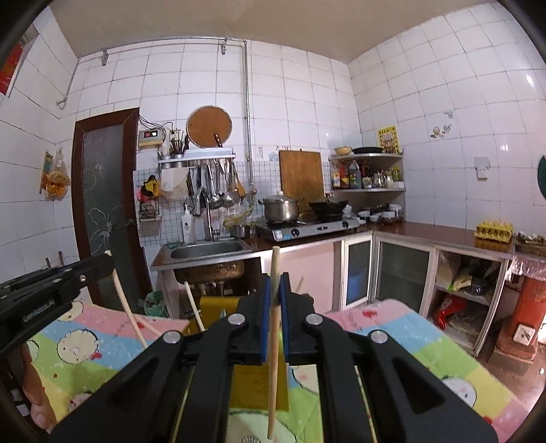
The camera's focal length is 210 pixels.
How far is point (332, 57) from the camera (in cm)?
187.6
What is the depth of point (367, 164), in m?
1.879
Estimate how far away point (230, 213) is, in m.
1.622
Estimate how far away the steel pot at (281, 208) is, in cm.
142.8
